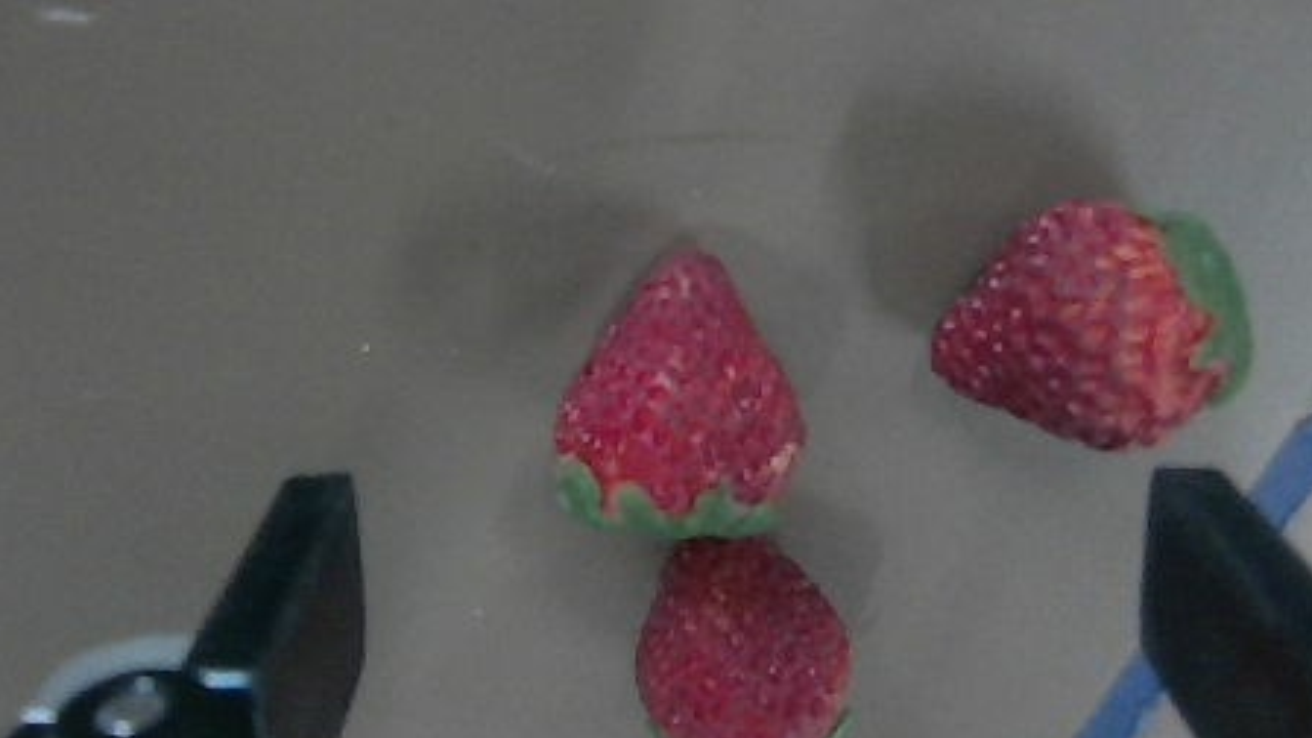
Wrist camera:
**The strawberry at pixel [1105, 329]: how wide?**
Maybe 3.4 centimeters.

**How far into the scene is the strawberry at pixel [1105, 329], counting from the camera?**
16.6 centimeters.

